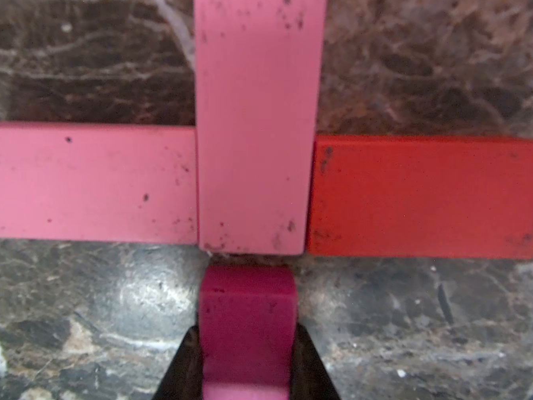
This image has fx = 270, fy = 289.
You point straight at the magenta block at (x=246, y=299) after moving 0 inches to the right and 1 inch up.
Distance from the claw tips to the light pink block at (x=258, y=113) is estimated at 3 inches.
For the TCP to aim directly at the red block at (x=434, y=199), the required in-plane correction is 2 inches to the right and 2 inches up.
